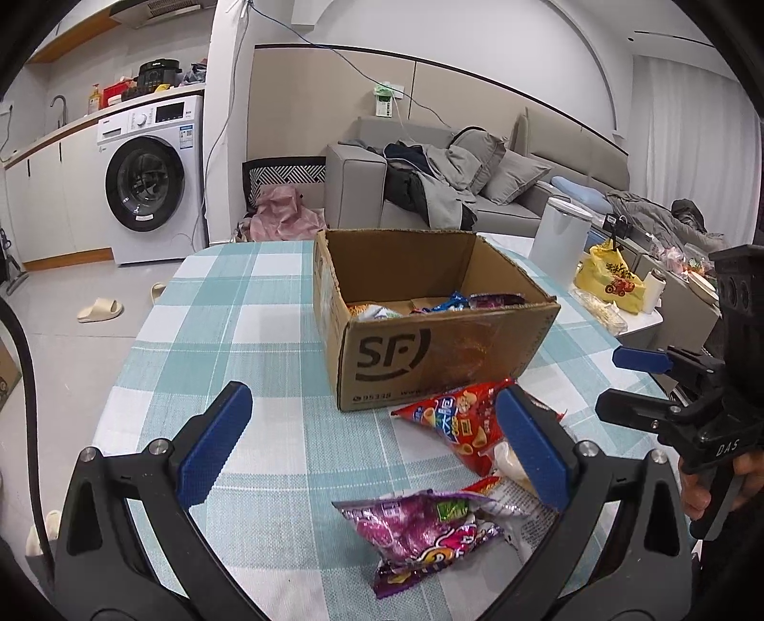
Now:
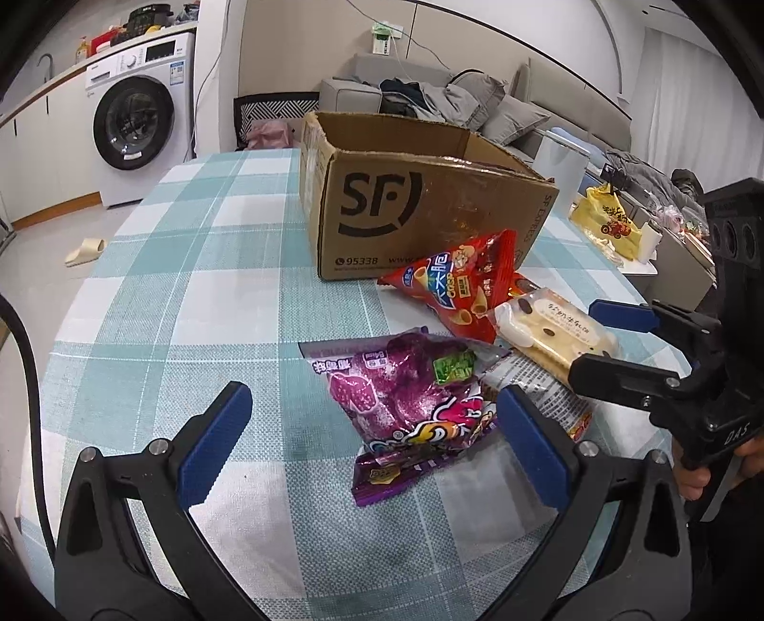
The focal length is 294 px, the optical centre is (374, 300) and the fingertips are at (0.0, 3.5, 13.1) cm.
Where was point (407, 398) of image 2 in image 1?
[415, 532]
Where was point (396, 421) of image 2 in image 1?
[407, 551]
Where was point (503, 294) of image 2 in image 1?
[499, 431]
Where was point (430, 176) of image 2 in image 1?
[438, 330]
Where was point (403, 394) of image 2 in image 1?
[413, 530]
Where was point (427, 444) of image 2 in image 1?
[430, 563]
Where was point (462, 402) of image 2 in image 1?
[459, 530]
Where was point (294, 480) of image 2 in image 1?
[328, 582]
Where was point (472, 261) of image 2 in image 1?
[474, 408]
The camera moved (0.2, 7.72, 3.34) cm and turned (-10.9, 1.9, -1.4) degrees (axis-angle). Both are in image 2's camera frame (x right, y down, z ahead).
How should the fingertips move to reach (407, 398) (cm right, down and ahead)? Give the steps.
Same point in image 1: (415, 532)
Lens distortion: too large to triangulate
Estimated depth ≈ 14.4 cm
Right of the camera ≈ 1.7 cm
Down from the camera ≈ 5.0 cm
From the fingertips = (right, down, depth) − fingertips = (1.7, 5.0, 14.4) − (0.0, 3.5, 13.1) = (1.7, 1.5, 1.3) cm
Would the fingertips close on that exact spot? no
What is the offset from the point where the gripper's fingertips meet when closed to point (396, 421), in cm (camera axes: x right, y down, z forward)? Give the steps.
Same point in image 1: (407, 551)
Lens distortion: too large to triangulate
Estimated depth ≈ 13.8 cm
Right of the camera ≈ 1.1 cm
Down from the camera ≈ 6.1 cm
From the fingertips = (right, down, depth) − fingertips = (1.1, 6.1, 13.8) − (0.0, 3.5, 13.1) = (1.1, 2.6, 0.7) cm
Would the fingertips close on that exact spot? no
